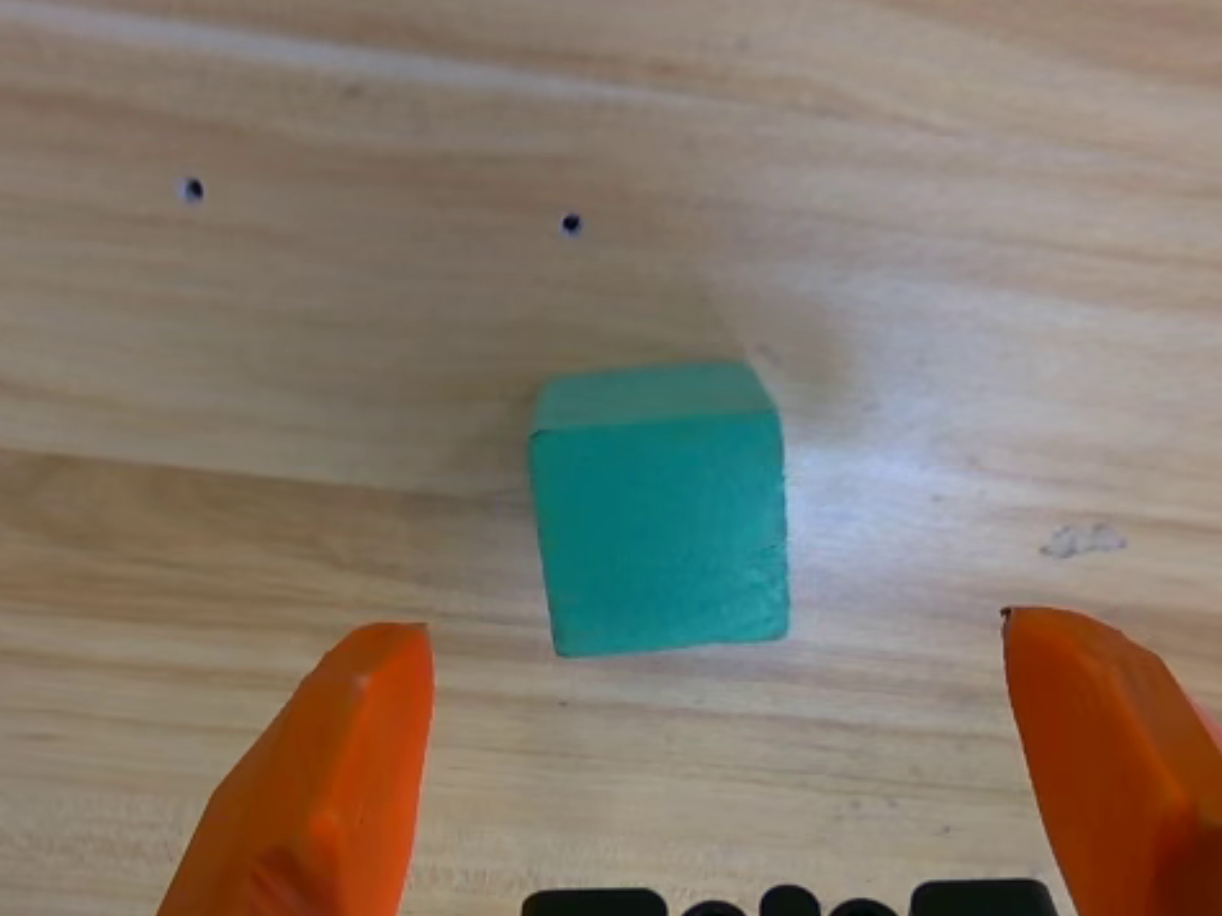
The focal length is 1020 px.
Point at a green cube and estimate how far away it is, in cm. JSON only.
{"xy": [657, 485], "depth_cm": 16.1}
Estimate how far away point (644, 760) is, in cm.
22.9
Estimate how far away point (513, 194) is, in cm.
18.0
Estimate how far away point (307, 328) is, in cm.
18.8
